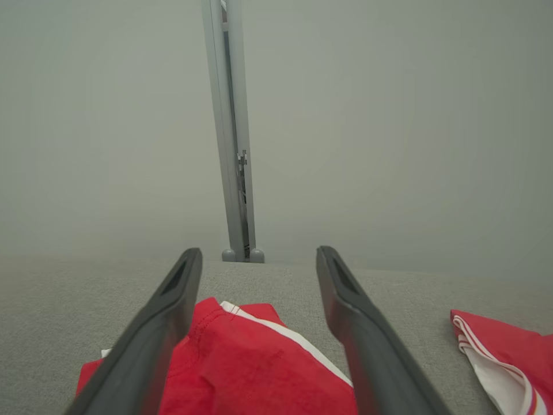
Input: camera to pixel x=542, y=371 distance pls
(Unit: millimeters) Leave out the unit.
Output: 221
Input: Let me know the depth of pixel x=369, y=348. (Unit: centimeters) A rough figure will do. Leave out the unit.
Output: 7
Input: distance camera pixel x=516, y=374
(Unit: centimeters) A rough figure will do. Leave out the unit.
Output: 22
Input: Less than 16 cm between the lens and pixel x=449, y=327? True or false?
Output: False.
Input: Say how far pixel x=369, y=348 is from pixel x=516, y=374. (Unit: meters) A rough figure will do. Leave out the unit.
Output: 0.25
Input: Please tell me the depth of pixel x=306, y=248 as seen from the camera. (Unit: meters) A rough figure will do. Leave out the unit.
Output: 0.72
